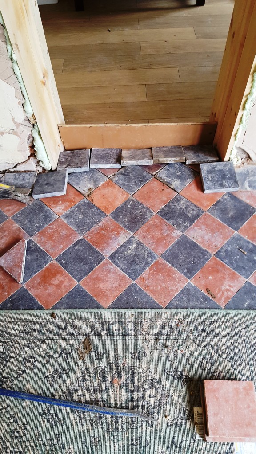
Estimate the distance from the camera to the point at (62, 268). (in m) 1.68 meters
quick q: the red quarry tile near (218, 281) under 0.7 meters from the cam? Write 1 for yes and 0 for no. 0
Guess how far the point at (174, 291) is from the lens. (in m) 1.61 meters
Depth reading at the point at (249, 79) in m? 1.60 meters
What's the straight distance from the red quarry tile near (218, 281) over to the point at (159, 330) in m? 0.31 meters
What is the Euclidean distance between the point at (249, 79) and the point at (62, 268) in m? 1.05 meters
